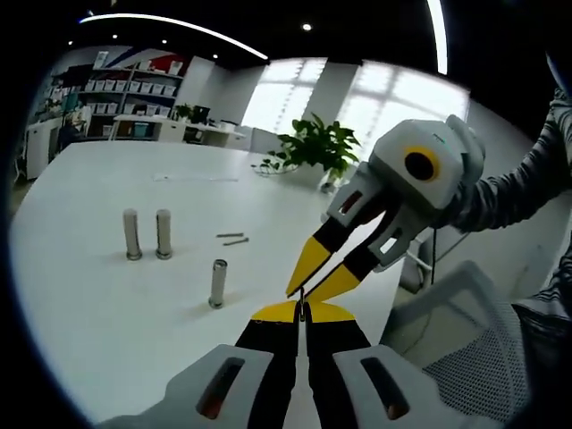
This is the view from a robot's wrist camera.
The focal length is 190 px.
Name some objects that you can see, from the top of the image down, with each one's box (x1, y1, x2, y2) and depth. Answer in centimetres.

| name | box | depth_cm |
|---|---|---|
| white plastic bin | [164, 85, 176, 97] | 301.3 |
| green potted plant | [174, 104, 193, 122] | 236.5 |
| green potted plant | [259, 114, 360, 182] | 84.7 |
| metal cylinder | [156, 209, 172, 260] | 20.4 |
| metal cylinder | [208, 259, 228, 308] | 18.0 |

